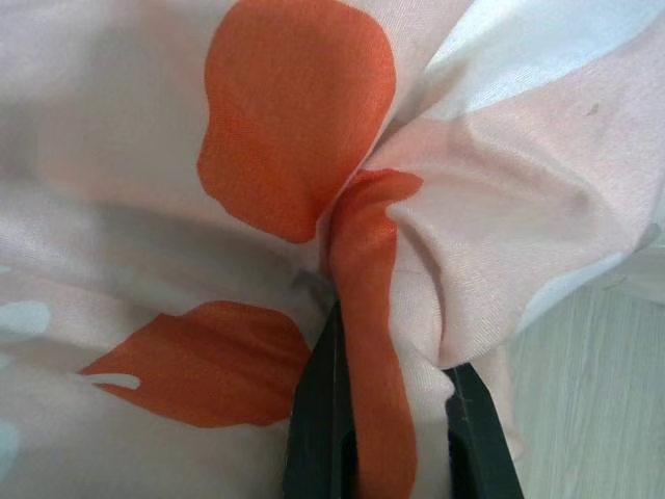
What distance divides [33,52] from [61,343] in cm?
5.1

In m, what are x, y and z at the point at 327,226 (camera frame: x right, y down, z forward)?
(-0.001, -0.004, 0.082)

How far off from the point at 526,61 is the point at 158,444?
0.331ft

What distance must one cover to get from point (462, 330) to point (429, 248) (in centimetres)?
1.3

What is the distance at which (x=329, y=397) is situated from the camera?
6.5 cm

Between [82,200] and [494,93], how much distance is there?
0.251 feet

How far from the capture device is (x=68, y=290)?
7.9cm

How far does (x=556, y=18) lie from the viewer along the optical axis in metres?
0.079

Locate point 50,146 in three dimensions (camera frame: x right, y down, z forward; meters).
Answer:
(-0.048, -0.017, 0.070)

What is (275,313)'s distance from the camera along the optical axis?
9.0cm

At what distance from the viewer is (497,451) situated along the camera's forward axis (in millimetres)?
60

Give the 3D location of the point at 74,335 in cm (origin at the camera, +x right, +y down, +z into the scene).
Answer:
(-5.0, 1.7, 8.0)

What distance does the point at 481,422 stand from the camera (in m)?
0.062

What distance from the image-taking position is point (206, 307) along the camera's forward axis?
0.277 ft

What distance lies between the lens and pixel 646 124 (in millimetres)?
80

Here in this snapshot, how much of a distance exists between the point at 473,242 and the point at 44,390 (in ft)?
0.270

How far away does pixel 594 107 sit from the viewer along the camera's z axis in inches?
3.14

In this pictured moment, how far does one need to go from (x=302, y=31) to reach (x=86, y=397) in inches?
3.08
